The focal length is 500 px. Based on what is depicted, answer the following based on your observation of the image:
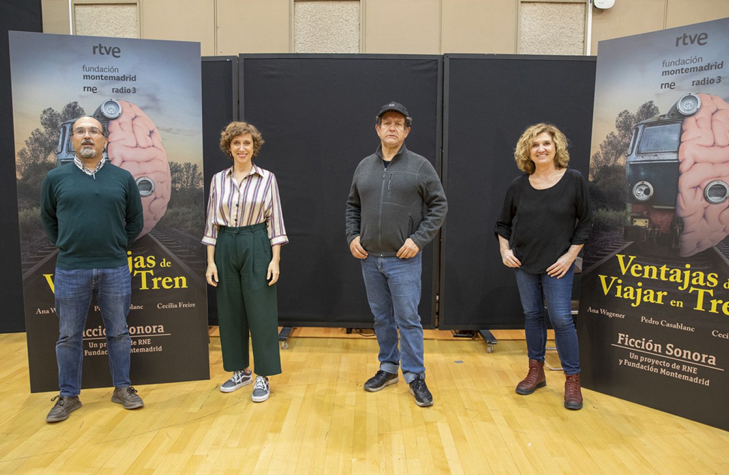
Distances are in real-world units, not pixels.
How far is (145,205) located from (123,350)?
860mm

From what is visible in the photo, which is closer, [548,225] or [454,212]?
[548,225]

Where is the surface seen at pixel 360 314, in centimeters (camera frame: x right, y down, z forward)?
(-4, 63, 407)

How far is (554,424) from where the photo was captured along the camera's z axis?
2.65m

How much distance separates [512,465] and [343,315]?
80.9 inches

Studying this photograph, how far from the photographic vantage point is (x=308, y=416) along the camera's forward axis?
2.72 m

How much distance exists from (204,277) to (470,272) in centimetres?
206

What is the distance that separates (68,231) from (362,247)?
1552 mm

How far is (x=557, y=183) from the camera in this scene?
9.09ft

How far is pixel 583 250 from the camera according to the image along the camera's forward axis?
3.06 meters

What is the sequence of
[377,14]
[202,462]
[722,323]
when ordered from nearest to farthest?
1. [202,462]
2. [722,323]
3. [377,14]

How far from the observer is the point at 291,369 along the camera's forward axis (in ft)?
11.4

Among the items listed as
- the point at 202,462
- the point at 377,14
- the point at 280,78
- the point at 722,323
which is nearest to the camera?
the point at 202,462

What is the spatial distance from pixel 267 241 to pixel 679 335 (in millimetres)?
2358

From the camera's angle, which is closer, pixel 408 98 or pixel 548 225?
pixel 548 225

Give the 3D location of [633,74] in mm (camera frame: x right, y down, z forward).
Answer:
(1559, -942, 2921)

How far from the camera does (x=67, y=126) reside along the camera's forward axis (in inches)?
113

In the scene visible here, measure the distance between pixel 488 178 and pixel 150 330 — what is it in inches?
106

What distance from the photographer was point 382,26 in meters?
5.09

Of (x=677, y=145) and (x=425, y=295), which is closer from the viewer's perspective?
(x=677, y=145)

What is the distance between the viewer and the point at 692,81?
8.88 feet

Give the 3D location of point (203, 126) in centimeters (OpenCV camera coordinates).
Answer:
(-130, -89, 402)

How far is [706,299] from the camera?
269 centimetres
